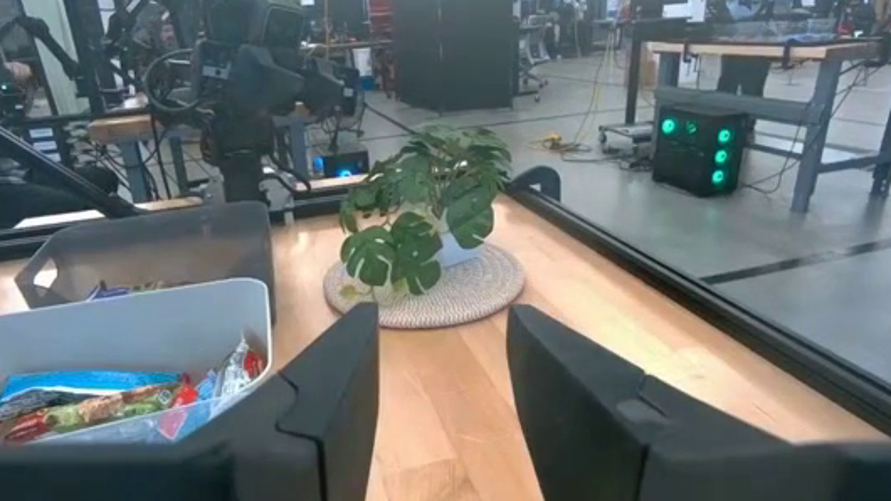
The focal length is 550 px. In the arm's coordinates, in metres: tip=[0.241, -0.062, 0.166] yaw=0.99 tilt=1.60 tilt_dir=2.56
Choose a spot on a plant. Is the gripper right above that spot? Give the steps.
Plant: pixel (426, 192)
Going straight down, the gripper lands: below the image
Gap right in the image: about 0.006 m
Gap up in the image: about 0.382 m
Image right, in the arm's axes = (cos(yaw), sin(yaw)) = (cos(0.99), sin(0.99)) = (0.549, 0.836)
Image up, in the arm's axes = (-sin(yaw), cos(yaw)) = (-0.836, 0.549)
Move = gap right * image right + gap up * image up = 0.006 * (0.549, 0.836) + 0.382 * (-0.836, 0.549) = (-0.316, 0.215) m
New position = tip + move = (0.241, -0.062) + (-0.316, 0.215) = (-0.075, 0.153) m
Length of the move = sqrt((-0.316)^2 + 0.215^2) = 0.382 m
Lined up (within 0.02 m)? 0.382 >= 0.02, so no
